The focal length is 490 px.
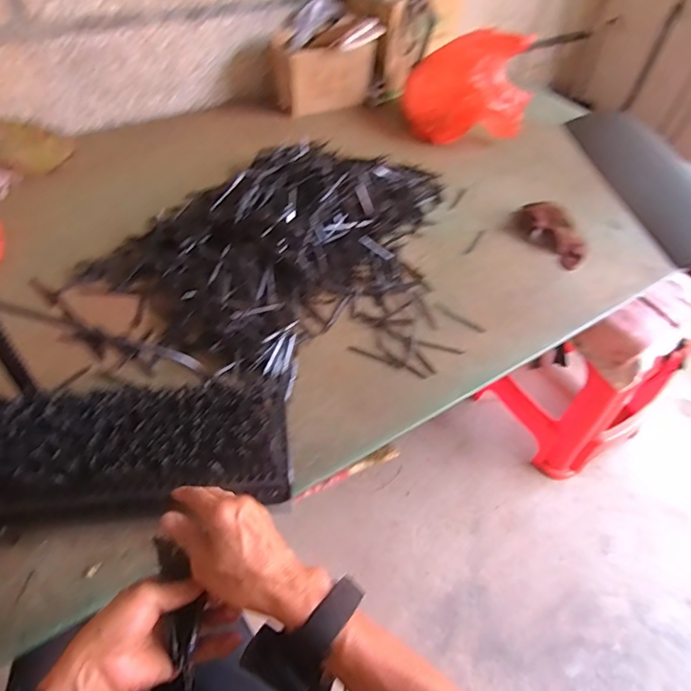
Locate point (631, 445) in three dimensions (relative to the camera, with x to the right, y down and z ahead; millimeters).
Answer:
(747, 263, 1271)

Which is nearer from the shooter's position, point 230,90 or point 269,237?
point 269,237

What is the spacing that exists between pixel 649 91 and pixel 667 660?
1.545 metres

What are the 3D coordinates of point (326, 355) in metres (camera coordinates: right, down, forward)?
(-0.029, 0.015, 0.750)

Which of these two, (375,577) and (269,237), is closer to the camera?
(269,237)

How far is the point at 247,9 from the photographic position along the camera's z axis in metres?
1.189

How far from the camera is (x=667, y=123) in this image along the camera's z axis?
149.8 cm

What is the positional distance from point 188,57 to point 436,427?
111.6 centimetres

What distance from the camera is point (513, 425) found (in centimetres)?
133.1

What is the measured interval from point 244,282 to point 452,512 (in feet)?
2.448

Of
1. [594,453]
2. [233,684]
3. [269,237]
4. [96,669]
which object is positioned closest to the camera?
[96,669]

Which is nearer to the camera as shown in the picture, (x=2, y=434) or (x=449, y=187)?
(x=2, y=434)

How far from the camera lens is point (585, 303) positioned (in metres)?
0.847

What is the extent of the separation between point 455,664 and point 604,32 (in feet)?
6.268

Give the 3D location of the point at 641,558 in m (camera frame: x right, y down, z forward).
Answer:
(0.679, 0.489, 1.113)

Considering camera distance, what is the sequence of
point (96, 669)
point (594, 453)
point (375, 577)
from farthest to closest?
point (594, 453) > point (375, 577) > point (96, 669)

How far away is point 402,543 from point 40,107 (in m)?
1.275

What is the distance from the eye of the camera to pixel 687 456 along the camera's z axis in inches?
49.26

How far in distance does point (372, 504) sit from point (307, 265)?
2.077 ft

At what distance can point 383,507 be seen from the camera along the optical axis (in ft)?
3.828

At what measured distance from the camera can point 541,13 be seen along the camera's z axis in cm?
163.7

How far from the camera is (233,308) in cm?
76.2

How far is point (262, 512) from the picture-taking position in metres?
0.401
